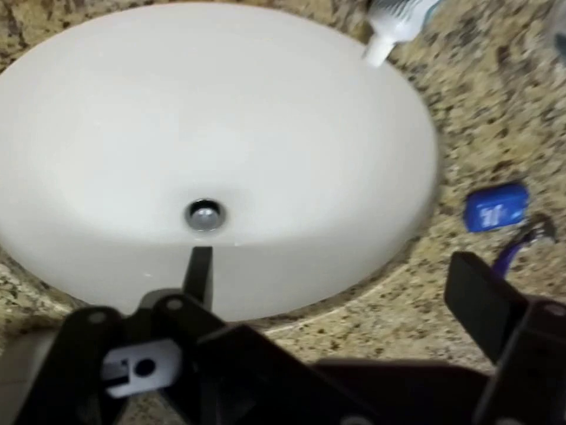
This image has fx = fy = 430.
(1) How far from the spot at pixel (116, 114) is the spot at pixel (42, 195) in meters? Digits only.
Solution: 0.099
(2) Depth estimate for the spot at pixel (503, 68), please. (Unit: meters) Digits only.
Solution: 0.334
(3) Of the spot at pixel (116, 114) and the spot at pixel (209, 189), which lies nearer to the camera?
Solution: spot at pixel (116, 114)
(4) Which one is more in the foreground, the spot at pixel (456, 216) or the spot at pixel (295, 94)?
Solution: spot at pixel (295, 94)
(5) how far away is the spot at pixel (559, 186) from the camera in this shot
(Unit: meters) Digits only.
Solution: 0.416
(6) If I'm looking through this camera, how far away is the spot at pixel (42, 195) in meters? Digits only.
Solution: 0.343
